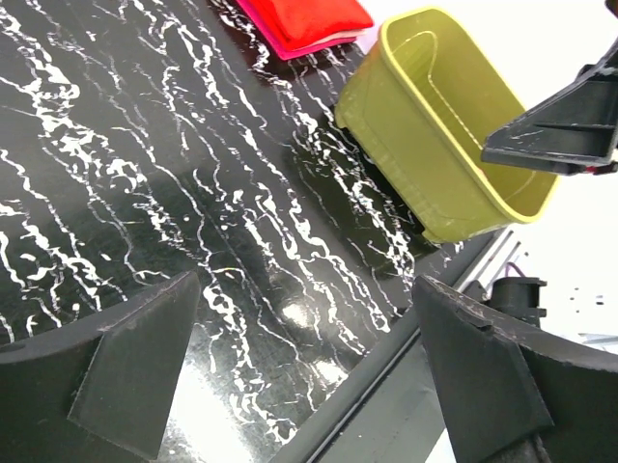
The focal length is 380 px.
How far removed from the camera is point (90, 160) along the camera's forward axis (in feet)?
1.44

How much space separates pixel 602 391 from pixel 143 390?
10.3 centimetres

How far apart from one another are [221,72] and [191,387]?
1.494 ft

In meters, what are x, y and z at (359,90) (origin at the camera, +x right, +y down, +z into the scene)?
(0.078, -0.231, 0.598)

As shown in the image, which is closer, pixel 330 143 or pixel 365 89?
pixel 365 89

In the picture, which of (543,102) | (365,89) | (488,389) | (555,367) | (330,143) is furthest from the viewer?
(330,143)

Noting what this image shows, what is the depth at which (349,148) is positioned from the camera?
66.6 centimetres

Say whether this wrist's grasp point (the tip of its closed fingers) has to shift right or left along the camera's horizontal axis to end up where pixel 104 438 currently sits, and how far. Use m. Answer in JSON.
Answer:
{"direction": "left", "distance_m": 0.044}

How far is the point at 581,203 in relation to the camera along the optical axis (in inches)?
28.45

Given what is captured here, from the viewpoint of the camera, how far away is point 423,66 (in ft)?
2.44

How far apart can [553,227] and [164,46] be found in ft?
2.62

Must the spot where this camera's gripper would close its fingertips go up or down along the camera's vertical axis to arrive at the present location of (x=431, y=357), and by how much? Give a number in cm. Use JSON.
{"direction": "down", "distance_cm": 2.3}

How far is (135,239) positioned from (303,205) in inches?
9.47

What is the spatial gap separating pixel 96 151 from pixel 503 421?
1.606 ft

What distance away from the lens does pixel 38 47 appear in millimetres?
455

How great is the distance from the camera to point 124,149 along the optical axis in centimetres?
46.2

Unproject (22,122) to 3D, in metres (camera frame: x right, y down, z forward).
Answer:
(-0.322, -0.127, 0.416)

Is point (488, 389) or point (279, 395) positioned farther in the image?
point (279, 395)

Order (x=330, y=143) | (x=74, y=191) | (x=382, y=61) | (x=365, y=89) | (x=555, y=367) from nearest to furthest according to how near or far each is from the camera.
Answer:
(x=555, y=367) → (x=74, y=191) → (x=382, y=61) → (x=365, y=89) → (x=330, y=143)

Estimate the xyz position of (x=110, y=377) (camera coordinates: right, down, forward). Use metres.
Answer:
(-0.046, 0.033, 0.085)

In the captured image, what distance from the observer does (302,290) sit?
51.7 centimetres

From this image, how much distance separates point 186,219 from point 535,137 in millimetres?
380

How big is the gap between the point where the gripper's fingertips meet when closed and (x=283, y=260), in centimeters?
37.1

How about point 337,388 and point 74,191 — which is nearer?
point 74,191

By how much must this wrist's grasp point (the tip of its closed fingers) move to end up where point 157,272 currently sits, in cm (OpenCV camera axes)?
(-17.3, 2.4, 28.1)

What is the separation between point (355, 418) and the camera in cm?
48.6

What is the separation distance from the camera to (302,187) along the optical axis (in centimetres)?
58.3
